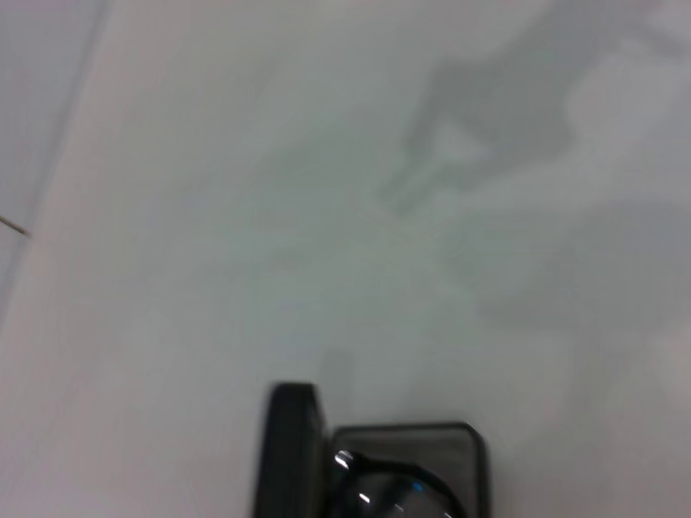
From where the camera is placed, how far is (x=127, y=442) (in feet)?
1.12

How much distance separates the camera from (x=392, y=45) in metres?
0.38

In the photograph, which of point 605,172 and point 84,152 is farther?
point 84,152

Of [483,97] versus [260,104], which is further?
[260,104]

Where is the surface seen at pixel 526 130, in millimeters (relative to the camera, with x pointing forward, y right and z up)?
(310, 88, 62)

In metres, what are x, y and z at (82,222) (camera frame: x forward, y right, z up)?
(0.442, -0.171, 0.027)

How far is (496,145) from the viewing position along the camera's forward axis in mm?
314

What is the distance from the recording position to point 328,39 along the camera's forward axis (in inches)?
16.05

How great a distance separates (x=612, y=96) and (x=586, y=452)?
157mm

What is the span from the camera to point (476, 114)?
328 mm

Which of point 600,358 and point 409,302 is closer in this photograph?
point 600,358

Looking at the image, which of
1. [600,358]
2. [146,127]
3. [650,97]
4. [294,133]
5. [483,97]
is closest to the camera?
[600,358]

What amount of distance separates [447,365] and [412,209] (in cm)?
8.2

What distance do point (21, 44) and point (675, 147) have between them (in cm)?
43.0

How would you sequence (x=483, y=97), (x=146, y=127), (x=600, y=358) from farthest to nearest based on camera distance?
(x=146, y=127), (x=483, y=97), (x=600, y=358)

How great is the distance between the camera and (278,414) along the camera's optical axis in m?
0.22

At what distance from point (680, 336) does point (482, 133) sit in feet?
0.43

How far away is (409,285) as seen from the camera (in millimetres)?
302

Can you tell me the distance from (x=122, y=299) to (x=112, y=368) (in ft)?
0.14

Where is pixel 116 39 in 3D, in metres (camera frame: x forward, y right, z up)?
(0.532, -0.178, 0.179)

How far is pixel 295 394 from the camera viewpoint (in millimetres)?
218

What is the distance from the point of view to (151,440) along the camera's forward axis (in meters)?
0.33

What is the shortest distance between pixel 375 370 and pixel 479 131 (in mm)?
128
